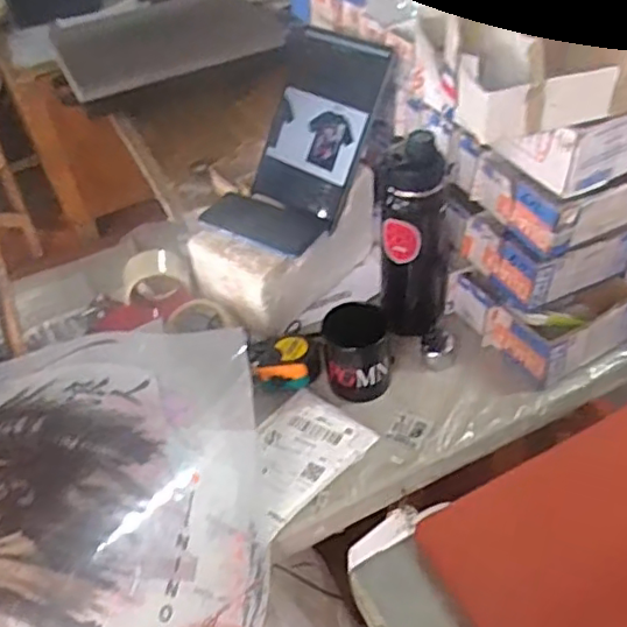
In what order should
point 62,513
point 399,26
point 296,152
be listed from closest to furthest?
point 62,513 < point 399,26 < point 296,152

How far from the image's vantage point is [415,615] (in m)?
0.528

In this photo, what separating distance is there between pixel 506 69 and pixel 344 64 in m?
0.331

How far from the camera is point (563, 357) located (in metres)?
0.820

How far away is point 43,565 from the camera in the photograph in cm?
56.7

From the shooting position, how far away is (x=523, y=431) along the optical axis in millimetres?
838

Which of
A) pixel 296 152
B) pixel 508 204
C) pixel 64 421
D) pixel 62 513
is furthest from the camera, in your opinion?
pixel 296 152

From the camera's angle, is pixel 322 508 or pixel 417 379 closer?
pixel 322 508

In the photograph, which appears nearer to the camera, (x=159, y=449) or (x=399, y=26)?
(x=159, y=449)

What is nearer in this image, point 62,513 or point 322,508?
point 62,513

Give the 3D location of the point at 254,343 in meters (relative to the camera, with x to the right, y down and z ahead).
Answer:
(-0.081, 0.041, 0.919)

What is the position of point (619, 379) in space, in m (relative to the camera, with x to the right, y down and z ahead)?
(0.399, 0.086, 0.874)

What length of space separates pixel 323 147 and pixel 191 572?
0.597 metres

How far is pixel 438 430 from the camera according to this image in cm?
81.5

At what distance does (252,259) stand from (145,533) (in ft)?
1.295

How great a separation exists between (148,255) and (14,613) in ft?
1.798

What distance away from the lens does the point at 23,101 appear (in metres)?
2.307

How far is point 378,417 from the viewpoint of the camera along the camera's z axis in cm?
83.8

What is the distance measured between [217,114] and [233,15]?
49.8 cm

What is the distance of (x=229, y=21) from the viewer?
182.1cm

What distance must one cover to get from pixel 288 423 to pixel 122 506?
26.1 centimetres

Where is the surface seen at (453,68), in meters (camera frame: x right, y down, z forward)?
(0.141, -0.247, 0.674)

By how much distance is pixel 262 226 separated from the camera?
103.2 cm
